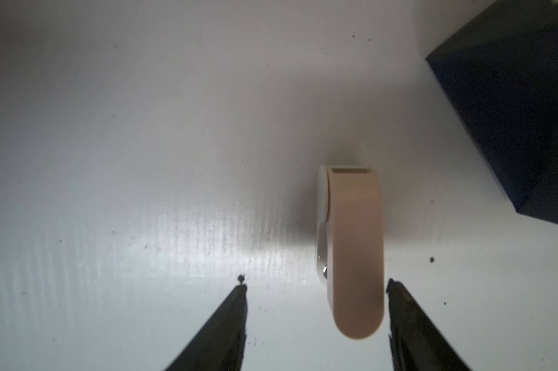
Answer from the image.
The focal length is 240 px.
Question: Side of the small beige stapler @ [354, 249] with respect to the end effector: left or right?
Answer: Right

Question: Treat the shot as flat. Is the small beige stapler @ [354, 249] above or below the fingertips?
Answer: Above

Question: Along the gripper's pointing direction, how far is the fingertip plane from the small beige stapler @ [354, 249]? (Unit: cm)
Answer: 1.0 cm

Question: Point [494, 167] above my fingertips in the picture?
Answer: Yes

